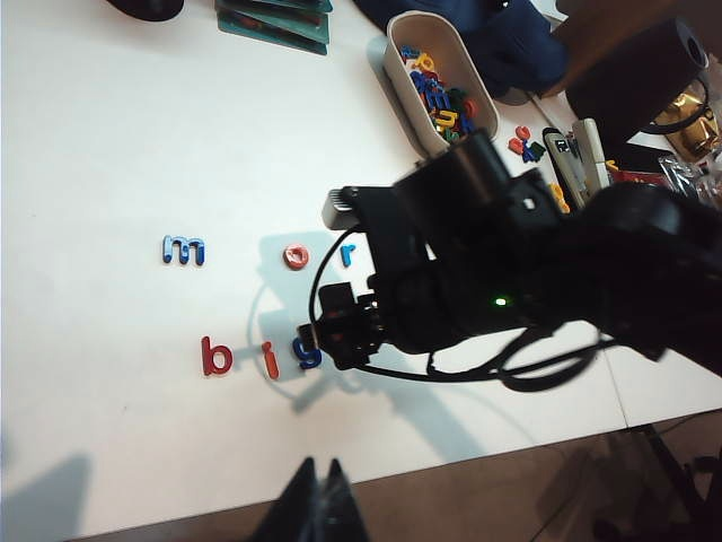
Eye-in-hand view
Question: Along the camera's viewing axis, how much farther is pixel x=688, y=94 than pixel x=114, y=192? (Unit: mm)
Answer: 501

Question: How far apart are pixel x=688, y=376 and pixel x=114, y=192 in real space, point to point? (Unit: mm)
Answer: 771

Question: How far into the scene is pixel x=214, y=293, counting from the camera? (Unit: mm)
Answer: 448

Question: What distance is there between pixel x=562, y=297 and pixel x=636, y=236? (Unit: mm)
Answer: 42

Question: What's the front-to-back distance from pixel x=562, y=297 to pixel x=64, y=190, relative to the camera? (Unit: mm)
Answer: 177

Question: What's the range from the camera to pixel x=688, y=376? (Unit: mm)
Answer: 741

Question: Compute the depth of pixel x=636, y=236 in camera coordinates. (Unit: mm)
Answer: 221

